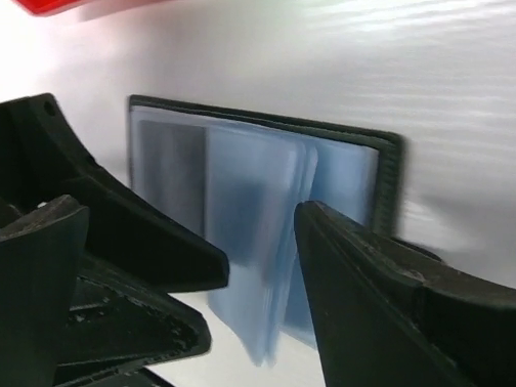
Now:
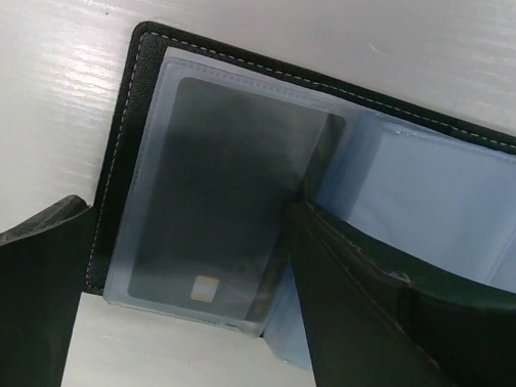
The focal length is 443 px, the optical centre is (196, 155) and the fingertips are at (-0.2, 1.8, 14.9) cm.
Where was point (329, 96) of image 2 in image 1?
[201, 116]
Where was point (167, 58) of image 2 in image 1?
[133, 112]
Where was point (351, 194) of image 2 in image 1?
[208, 176]
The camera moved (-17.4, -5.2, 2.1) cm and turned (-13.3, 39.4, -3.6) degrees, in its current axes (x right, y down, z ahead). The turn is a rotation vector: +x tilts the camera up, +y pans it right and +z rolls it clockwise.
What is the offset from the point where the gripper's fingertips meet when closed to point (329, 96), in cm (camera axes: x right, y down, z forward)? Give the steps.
Same point in image 1: (201, 116)
Lens distortion: small
With the camera's turn undone = (201, 116) rotated by (13.3, -39.4, 3.6) degrees = (-165, -36)
Parallax in x = -165 - 329 = -494 px
Pixels from centre = -165 - 196 = -361 px
Depth = (focal length * move right - pixels from centre * move ahead) / parallax = (443 * (-17.4) - (-361) * 2.1) / (-494) = (-7708.2 - (-758.1)) / (-494) = -6950.1 / (-494) = 14.1 cm
Right of the camera = (x - centre x) * depth / focal length = (329 - 196) * 14.1 / 443 = 4.2 cm
Down from the camera = (y - centre y) * depth / focal length = (96 - 155) * 14.1 / 443 = -1.9 cm
From the fingertips = (right, down, depth) - fingertips = (4.2, -1.9, 14.1) - (-0.2, 1.8, 14.9) = (4.4, -3.7, -0.8) cm
Would the fingertips close on that exact spot? no
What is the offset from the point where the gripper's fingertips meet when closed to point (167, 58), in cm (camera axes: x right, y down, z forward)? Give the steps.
Same point in image 1: (133, 112)
Lens distortion: small
With the camera's turn undone = (133, 112) rotated by (13.3, -39.4, 3.6) degrees = (-302, -70)
Parallax in x = -302 - 167 = -469 px
Pixels from centre = -302 - 196 = -498 px
Depth = (focal length * move right - pixels from centre * move ahead) / parallax = (443 * (-17.4) - (-498) * 2.1) / (-469) = (-7708.2 - (-1045.8)) / (-469) = -6662.4 / (-469) = 14.2 cm
Right of the camera = (x - centre x) * depth / focal length = (167 - 196) * 14.2 / 443 = -0.9 cm
Down from the camera = (y - centre y) * depth / focal length = (58 - 155) * 14.2 / 443 = -3.1 cm
From the fingertips = (right, down, depth) - fingertips = (-0.9, -3.1, 14.2) - (-0.2, 1.8, 14.9) = (-0.7, -4.9, -0.7) cm
Would the fingertips close on that exact spot? no
